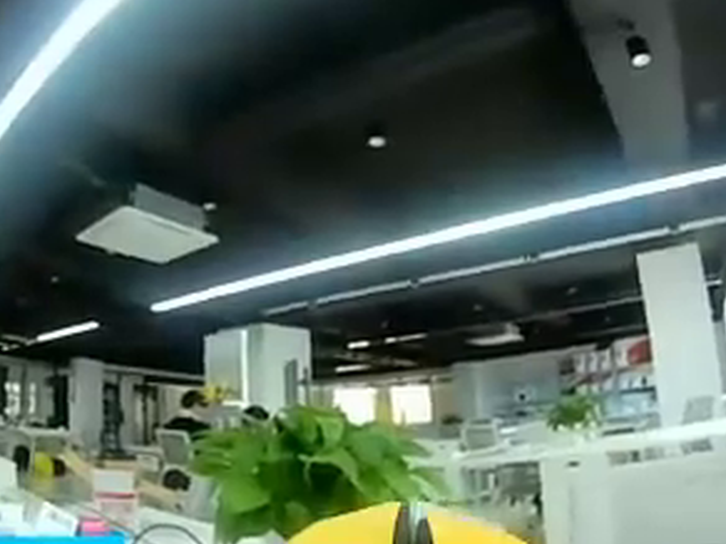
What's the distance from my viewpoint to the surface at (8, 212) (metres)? It's 3.771 metres away.
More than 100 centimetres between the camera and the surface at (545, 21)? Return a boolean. true
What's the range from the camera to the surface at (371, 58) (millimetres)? 2569 millimetres or so.
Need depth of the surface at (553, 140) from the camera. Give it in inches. Around 125.2 inches.
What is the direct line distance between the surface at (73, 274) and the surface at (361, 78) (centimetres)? About 381.4 centimetres, straight-line.
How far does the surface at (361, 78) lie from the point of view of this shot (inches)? About 106.6 inches.
